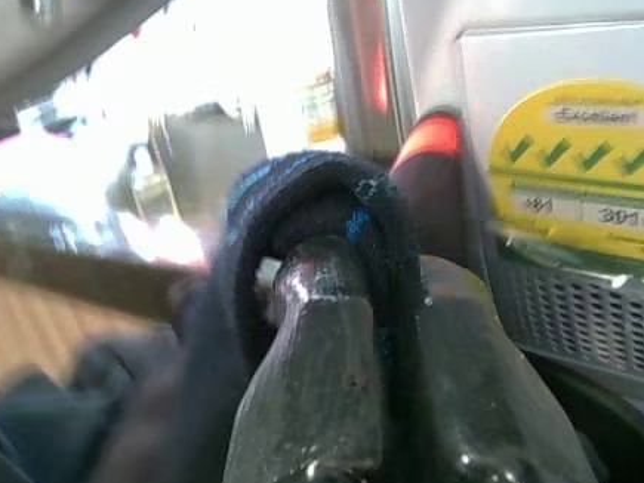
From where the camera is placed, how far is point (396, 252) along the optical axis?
8.7cm

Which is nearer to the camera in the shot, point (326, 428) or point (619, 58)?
point (326, 428)

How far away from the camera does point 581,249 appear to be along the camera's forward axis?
0.209 m

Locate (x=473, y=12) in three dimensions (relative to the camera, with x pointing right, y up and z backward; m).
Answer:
(0.048, 0.073, -0.190)

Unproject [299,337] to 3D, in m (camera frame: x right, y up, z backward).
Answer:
(-0.003, -0.011, -0.069)

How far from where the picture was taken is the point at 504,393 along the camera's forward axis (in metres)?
0.062

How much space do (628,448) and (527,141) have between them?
132mm

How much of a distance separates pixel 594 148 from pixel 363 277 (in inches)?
5.28

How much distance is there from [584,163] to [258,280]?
137 millimetres

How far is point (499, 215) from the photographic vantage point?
22.3 cm

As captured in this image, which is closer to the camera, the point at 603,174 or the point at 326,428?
the point at 326,428

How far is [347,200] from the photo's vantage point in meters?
0.092

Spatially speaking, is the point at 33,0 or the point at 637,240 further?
the point at 637,240

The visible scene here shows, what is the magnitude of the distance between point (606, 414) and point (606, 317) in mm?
49

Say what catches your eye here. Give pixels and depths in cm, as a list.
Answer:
- dark blue garment [314,221]: 9.2 cm

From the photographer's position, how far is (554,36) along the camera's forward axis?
6.96 inches

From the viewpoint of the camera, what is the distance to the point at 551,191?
0.203 m

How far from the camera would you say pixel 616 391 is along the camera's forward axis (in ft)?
0.778
